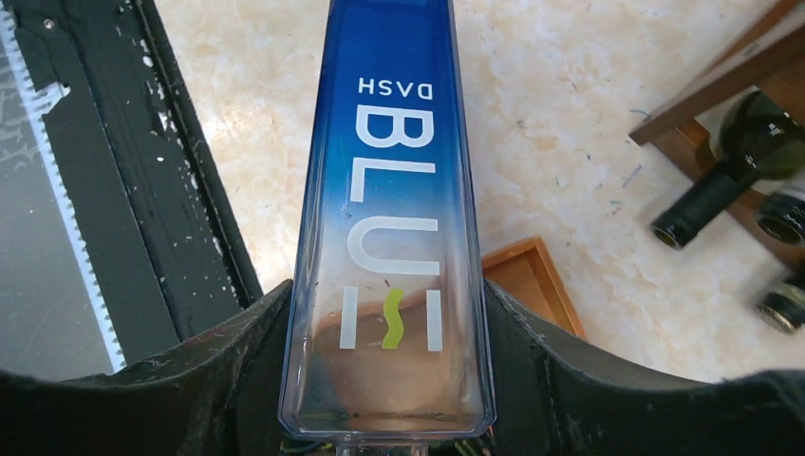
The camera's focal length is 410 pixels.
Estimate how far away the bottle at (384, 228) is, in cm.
13.3
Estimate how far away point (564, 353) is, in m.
0.082
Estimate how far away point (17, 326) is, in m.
0.368
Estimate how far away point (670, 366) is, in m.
0.331
